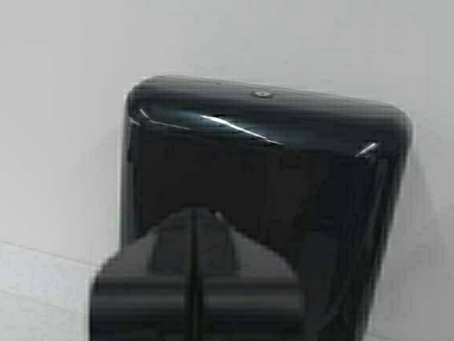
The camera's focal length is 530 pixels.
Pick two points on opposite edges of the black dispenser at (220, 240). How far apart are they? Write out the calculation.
Real span ≈ 29.3 cm
Edge pixels: (120, 225), (382, 264)
Span in the image = √((382 − 120)² + (264 − 225)²) = 265 px
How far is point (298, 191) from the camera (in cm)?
52.7
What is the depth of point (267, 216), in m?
0.542
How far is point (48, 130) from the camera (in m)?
0.793
